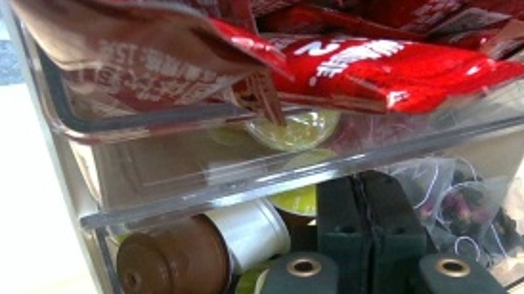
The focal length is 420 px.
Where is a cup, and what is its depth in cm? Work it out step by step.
Position in the image: (249, 224)
Endpoints: (226, 242), (280, 217)
Size in the image = sqrt((280 - 226)^2 + (242 - 217)^2) = 60 px
Real size: about 2.8 cm
Depth = focal length * real size / size in the image = 420 * 2.8 / 60 = 19.6 cm
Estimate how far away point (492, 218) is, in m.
0.274
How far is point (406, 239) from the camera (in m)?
0.087
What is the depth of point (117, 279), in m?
0.164
